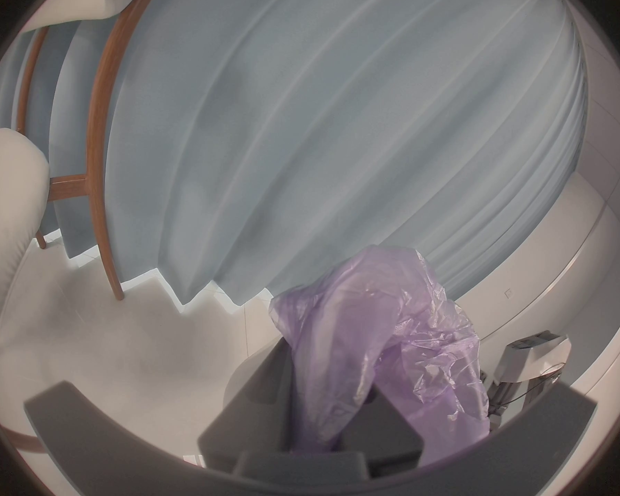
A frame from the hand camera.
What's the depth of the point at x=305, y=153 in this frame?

332 mm.

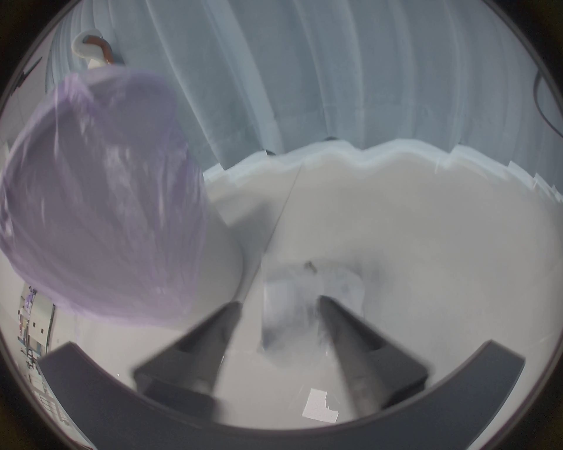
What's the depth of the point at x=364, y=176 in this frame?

280 mm.

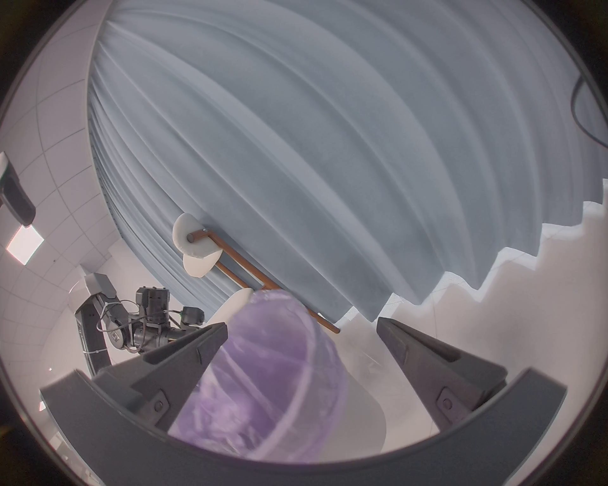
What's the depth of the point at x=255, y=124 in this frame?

307 mm.

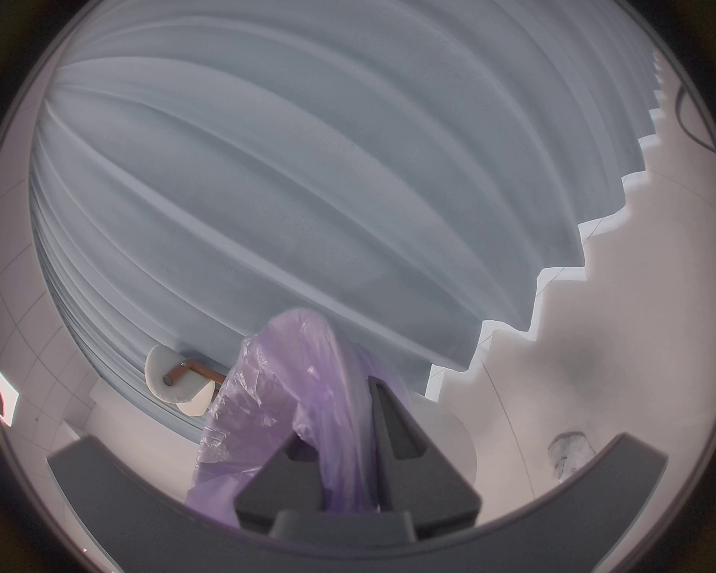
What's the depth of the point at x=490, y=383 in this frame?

414 mm.

